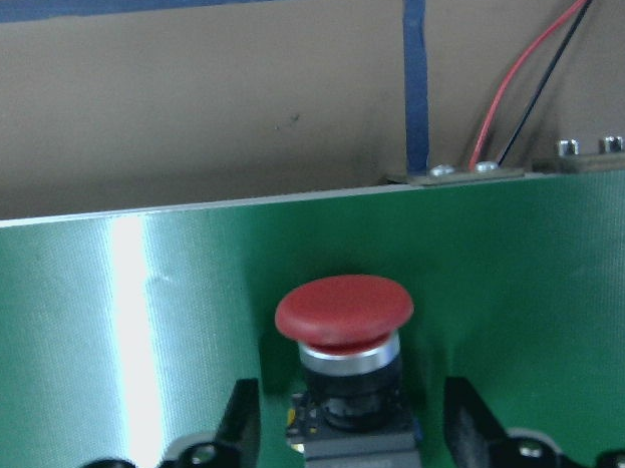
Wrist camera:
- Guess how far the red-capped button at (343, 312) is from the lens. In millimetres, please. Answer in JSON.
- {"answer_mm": 133}
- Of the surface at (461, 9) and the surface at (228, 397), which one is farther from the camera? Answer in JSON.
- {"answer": "surface at (461, 9)"}
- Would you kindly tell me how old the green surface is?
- I'm sorry, but I can't tell the age of the green surface from a photo.
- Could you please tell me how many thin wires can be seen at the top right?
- There are two thin wires at the top right.
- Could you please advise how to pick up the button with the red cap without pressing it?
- Grip its body gently from the sides.
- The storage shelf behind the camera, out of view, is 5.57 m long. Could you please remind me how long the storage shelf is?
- 5.57 m
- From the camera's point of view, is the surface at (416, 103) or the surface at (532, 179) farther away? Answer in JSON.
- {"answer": "surface at (416, 103)"}
